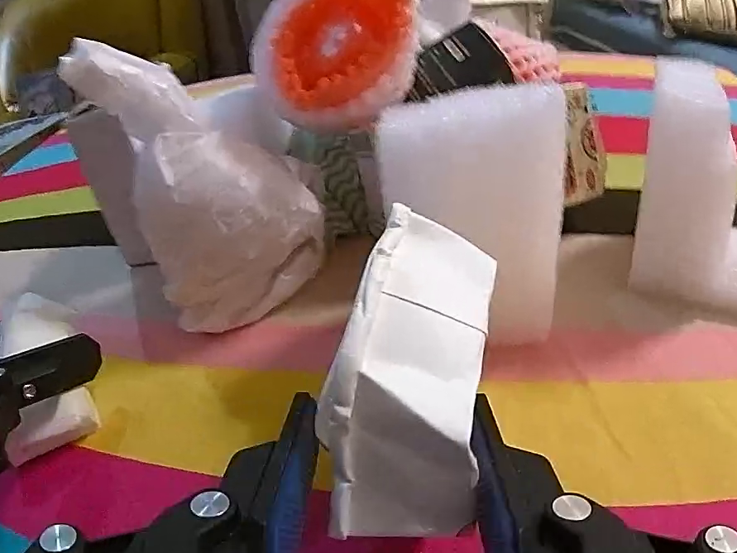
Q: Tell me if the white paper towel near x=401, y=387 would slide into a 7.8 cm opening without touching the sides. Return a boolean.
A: True
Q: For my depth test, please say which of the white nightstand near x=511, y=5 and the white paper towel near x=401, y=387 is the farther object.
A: The white nightstand.
